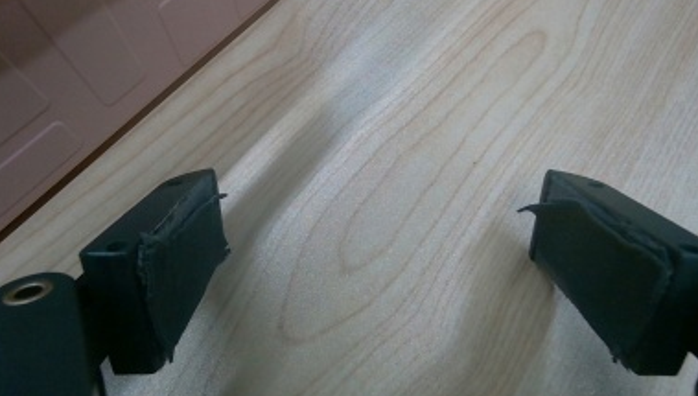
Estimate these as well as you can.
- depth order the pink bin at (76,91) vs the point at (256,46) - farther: point at (256,46)
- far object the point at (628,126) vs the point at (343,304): point at (628,126)
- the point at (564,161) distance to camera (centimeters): 11.4
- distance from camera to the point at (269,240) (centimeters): 10.3
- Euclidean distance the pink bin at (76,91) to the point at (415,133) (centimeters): 8.7
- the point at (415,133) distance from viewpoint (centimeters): 11.7
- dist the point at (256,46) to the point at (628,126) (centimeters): 11.8
